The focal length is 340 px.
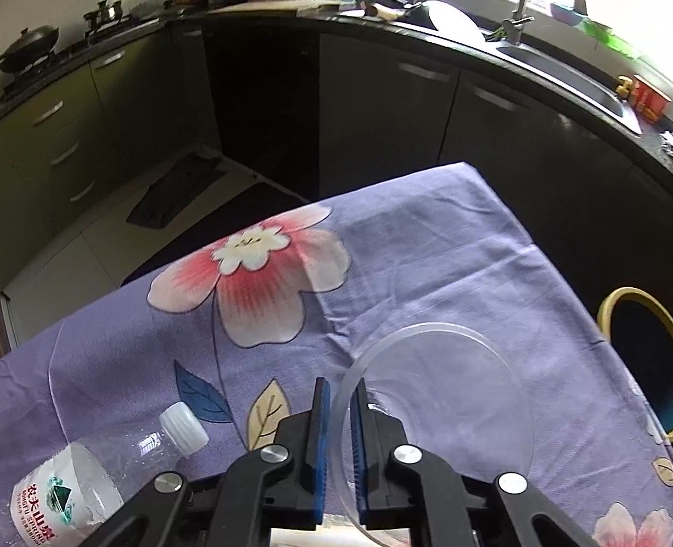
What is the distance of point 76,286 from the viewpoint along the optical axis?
1.137 metres

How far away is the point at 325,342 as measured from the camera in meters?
0.247

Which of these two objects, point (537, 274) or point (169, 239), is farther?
point (169, 239)

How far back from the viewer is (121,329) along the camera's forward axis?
0.224m

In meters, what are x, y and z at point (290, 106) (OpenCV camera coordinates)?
(-0.153, -0.558, 1.024)

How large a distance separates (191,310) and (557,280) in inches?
13.08

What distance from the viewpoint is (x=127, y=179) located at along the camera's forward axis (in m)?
1.389

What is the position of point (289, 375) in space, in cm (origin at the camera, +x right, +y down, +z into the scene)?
(-3.4, 7.2, 23.1)

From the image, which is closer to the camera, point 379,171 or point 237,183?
point 379,171

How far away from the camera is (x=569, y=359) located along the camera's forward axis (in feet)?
0.793

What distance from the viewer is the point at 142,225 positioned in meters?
1.351

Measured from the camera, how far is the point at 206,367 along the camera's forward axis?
0.757 feet

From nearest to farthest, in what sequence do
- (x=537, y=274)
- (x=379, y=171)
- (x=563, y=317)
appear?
(x=563, y=317) < (x=537, y=274) < (x=379, y=171)

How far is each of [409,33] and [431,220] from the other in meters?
0.594

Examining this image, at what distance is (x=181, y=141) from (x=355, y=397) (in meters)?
1.799

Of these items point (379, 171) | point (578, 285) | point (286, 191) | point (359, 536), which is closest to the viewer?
point (359, 536)

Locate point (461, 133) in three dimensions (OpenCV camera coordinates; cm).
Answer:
(28.8, -33.4, 70.6)

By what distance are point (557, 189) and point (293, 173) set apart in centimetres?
94.7

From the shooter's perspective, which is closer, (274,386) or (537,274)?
(274,386)

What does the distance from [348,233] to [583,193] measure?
1.985ft

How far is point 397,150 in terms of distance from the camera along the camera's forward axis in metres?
0.873

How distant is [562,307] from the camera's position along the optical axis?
10.64 inches

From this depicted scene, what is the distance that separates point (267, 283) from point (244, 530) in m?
0.215
